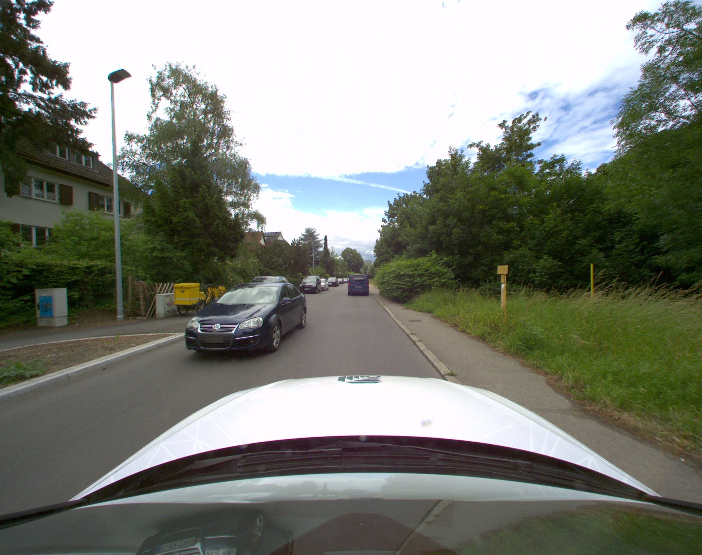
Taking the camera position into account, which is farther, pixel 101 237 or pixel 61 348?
pixel 101 237

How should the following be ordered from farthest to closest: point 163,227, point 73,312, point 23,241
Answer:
point 163,227 > point 73,312 > point 23,241

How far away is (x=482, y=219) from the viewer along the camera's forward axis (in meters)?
16.3

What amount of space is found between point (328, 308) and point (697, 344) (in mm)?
11593

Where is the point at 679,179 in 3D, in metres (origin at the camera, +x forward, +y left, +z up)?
(7.35, -9.06, 2.66)

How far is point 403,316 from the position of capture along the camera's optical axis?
390 inches

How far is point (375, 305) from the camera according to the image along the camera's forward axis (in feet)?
48.6

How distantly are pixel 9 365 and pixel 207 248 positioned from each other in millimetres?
8974

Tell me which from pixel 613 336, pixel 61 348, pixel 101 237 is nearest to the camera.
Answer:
pixel 613 336

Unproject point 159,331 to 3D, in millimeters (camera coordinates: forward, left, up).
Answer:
(7275, 5435, -1507)

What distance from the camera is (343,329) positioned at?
7812mm

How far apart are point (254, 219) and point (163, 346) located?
16.1m

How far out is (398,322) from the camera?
8580 millimetres

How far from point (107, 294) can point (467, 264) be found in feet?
59.4

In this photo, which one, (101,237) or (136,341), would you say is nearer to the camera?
(136,341)

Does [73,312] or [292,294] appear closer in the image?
[292,294]

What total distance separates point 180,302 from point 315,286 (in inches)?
630

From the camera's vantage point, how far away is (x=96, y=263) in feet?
29.9

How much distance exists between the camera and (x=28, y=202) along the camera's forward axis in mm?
15636

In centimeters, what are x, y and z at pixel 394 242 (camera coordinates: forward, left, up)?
(2746, -403, 340)

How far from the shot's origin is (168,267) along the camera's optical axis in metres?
12.0

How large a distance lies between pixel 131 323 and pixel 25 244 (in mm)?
3620

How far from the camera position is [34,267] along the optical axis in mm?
8555
